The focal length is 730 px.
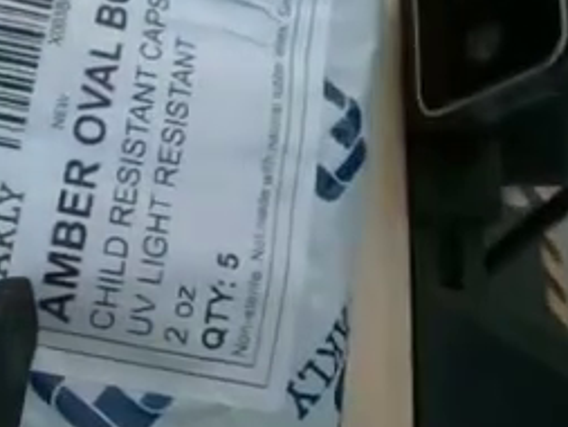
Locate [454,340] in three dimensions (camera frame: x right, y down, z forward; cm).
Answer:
(2.1, 1.6, 10.0)

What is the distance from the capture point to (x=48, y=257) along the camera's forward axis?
107 mm

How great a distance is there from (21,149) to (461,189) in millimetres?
125

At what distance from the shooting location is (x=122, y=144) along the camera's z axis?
0.114 meters

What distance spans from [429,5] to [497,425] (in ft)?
0.419

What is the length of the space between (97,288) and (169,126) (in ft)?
0.095

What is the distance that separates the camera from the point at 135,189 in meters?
0.113

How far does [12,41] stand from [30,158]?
0.020 meters

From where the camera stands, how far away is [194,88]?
0.398 ft

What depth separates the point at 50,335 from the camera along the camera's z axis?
0.106m

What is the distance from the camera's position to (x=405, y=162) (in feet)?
0.650

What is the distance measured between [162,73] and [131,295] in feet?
0.122

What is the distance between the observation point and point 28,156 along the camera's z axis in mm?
108

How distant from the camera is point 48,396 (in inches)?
4.12

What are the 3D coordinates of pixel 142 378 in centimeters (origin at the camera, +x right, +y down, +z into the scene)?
(-2.2, 2.6, 11.1)

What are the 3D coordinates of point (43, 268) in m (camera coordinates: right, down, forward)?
(-0.037, 0.008, 0.106)

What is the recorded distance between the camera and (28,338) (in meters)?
0.098
